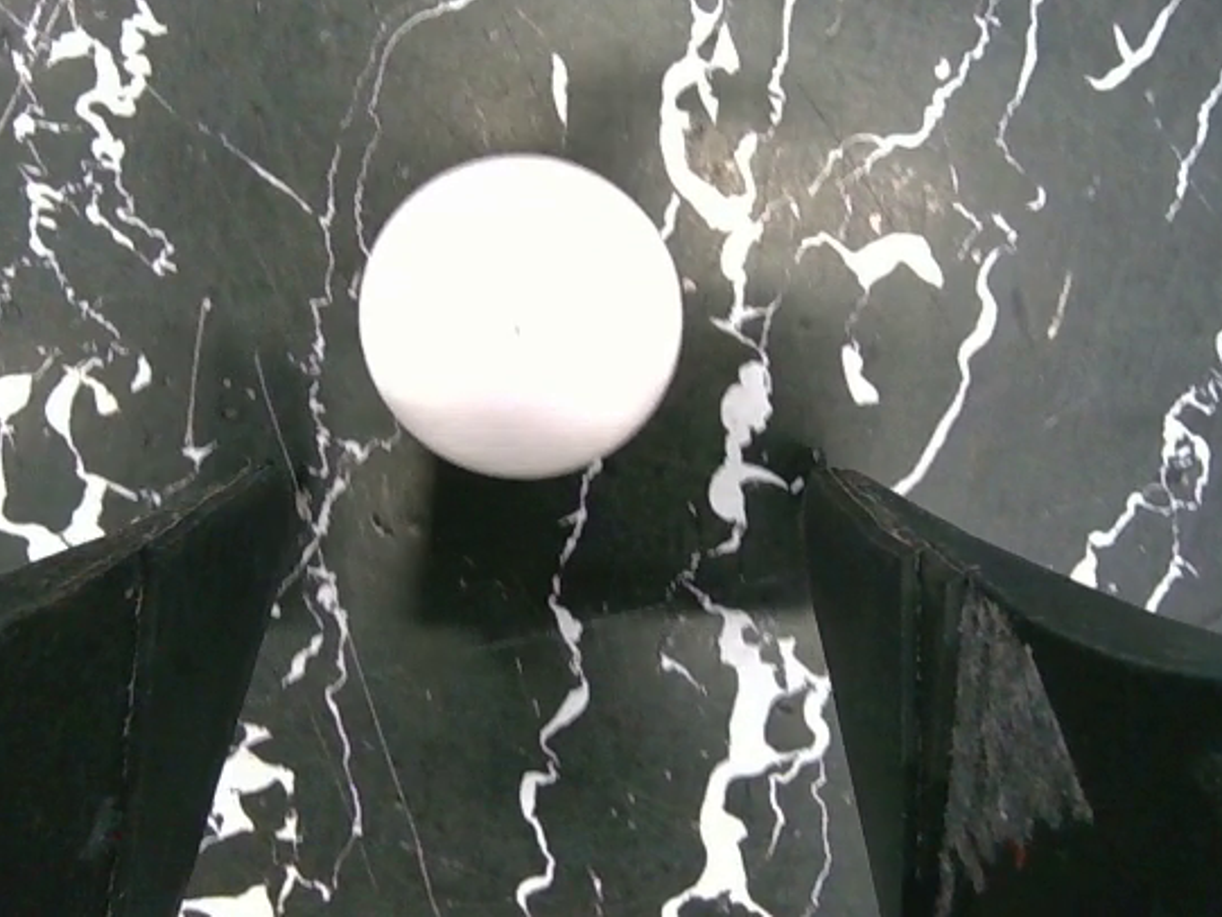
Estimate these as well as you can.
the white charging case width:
1.9 inches
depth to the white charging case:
5.1 inches
